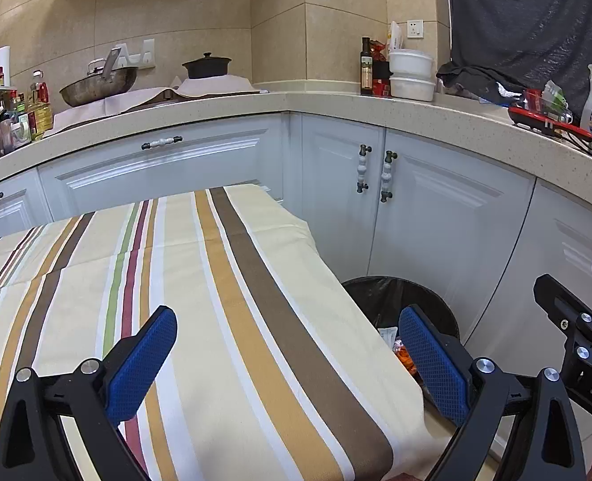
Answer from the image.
<question>Does the spot at (272, 76) appear deeper in the image than the striped table @ (208, 301)? Answer yes or no.</question>
<answer>Yes.</answer>
<question>Estimate, in the real 3D scene, the distance from the spot at (487, 43) to the striped table @ (208, 301). Answer in millimeters. A rough figure will do.</question>
<answer>1199 millimetres.</answer>
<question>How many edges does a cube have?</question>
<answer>A cube has twelve edges.</answer>
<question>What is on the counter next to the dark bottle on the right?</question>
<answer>A stack of white containers is next to the dark bottle.</answer>
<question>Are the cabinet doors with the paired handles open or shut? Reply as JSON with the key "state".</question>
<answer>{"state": "shut"}</answer>
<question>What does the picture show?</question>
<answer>A kitchen with a table under a striped cloth, a curved counter holding cookware and bottles, and black gripper parts with blue pads in the foreground.</answer>
